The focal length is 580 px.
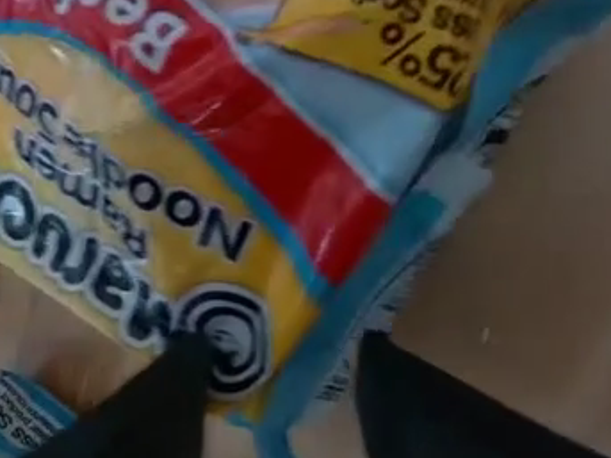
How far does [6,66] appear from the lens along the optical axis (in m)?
0.09

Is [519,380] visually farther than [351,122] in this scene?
Yes

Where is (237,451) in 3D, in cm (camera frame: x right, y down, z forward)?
(-1.5, 4.8, 12.2)

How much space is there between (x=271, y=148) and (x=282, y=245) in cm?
1.4

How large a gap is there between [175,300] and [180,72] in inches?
1.38

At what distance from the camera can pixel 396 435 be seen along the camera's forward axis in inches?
3.38

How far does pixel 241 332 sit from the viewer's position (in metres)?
0.09

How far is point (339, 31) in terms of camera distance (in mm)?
79

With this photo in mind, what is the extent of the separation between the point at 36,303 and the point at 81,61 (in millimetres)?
74

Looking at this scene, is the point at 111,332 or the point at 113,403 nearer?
the point at 113,403

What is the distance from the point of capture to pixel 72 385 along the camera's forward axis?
0.448ft

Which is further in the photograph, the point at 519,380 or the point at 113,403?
the point at 519,380

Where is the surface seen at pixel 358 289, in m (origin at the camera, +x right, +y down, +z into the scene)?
(0.008, 0.009, 0.087)

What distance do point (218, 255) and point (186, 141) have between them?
0.058 feet

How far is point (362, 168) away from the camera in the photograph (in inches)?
3.17

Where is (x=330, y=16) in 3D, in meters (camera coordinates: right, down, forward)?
(0.003, -0.028, 0.079)

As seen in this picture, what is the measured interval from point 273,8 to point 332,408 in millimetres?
74

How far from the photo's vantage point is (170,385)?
7.9 centimetres

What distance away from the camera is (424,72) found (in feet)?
0.26

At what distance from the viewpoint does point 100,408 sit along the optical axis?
70 mm
